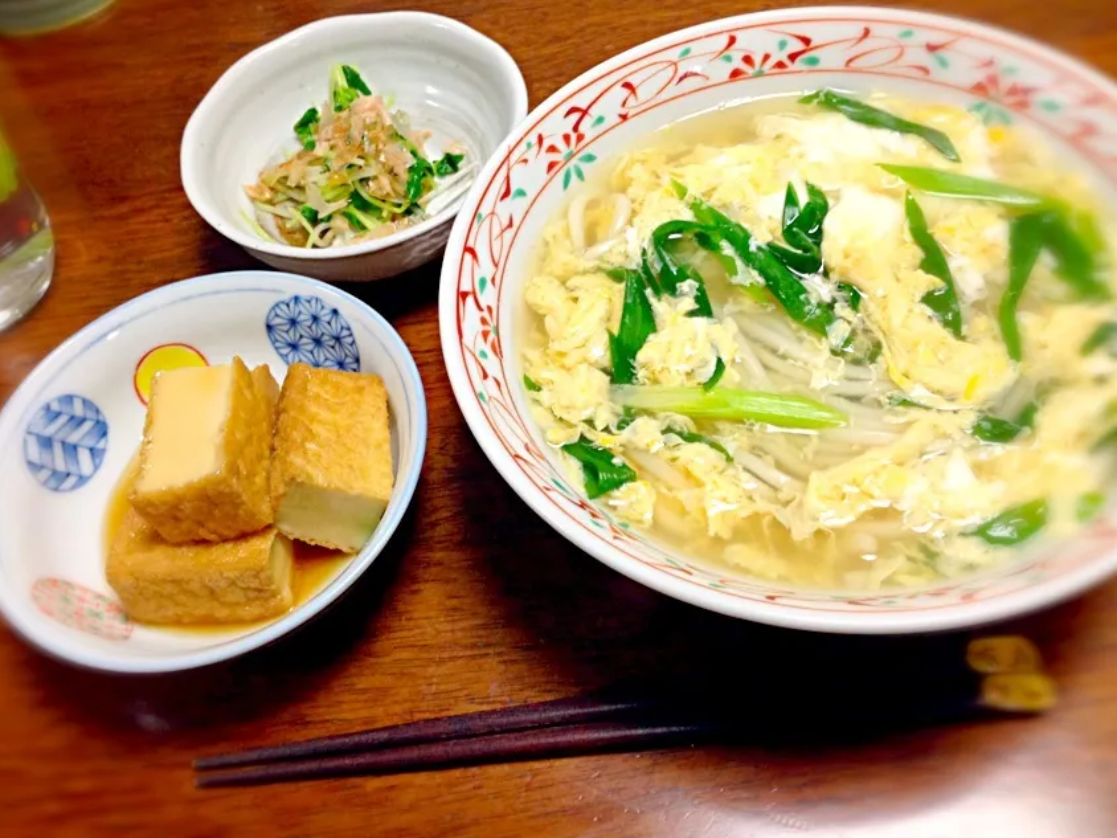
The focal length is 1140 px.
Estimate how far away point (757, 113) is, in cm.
36.5
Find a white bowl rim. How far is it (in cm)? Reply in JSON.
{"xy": [234, 644], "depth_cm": 28.5}
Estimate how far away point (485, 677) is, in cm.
30.5
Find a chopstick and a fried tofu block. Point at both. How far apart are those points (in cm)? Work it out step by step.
Chopstick: at (663, 716), depth ~ 28.6 cm
Fried tofu block: at (199, 576), depth ~ 30.3 cm
Gap in the image plane ~ 12.6 cm
Depth gap = 30.3 - 28.6 = 1.7 cm
Distance = sqrt(gap in the image plane**2 + depth gap**2) = sqrt(12.6**2 + 1.7**2) = 12.7 cm
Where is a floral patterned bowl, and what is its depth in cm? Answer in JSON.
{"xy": [102, 438], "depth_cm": 35.8}
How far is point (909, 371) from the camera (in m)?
0.318
